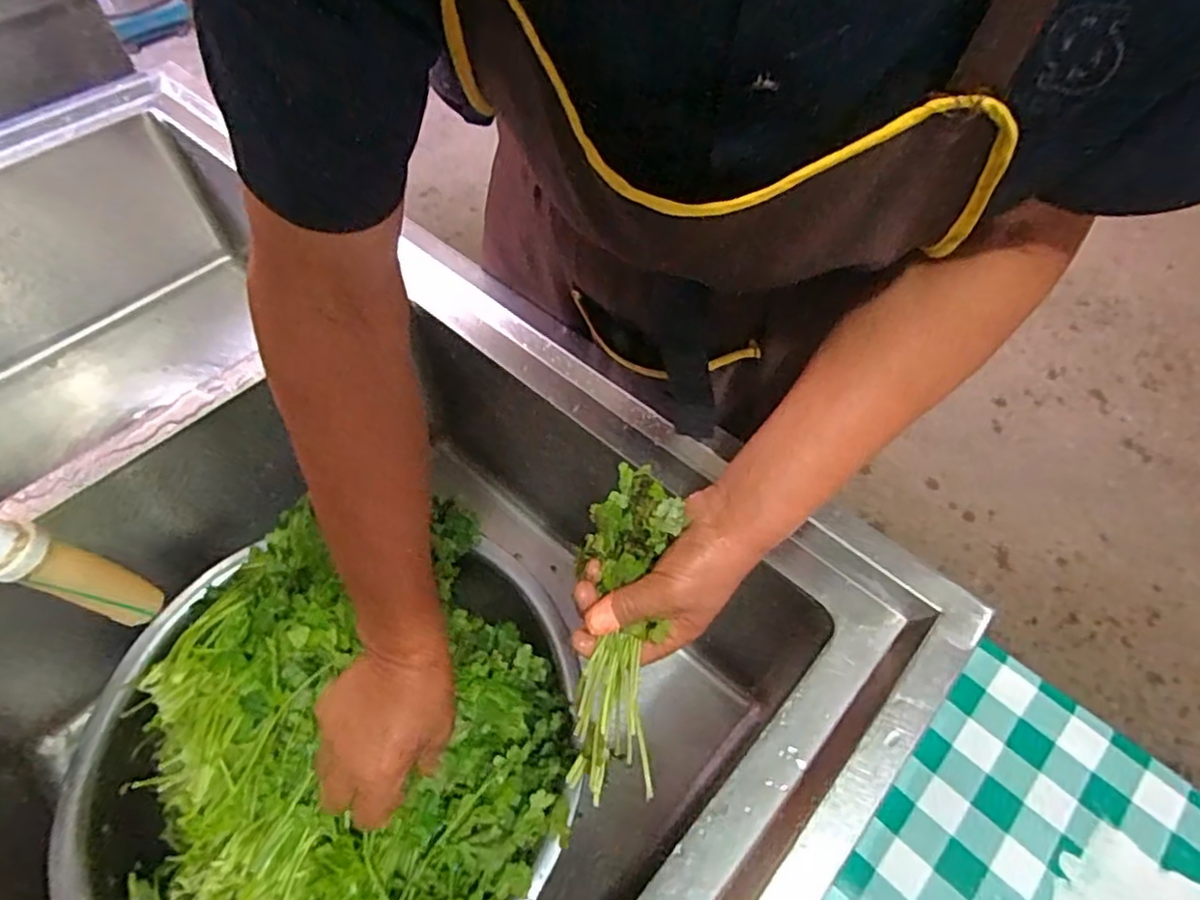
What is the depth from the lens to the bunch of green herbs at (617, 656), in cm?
45.8
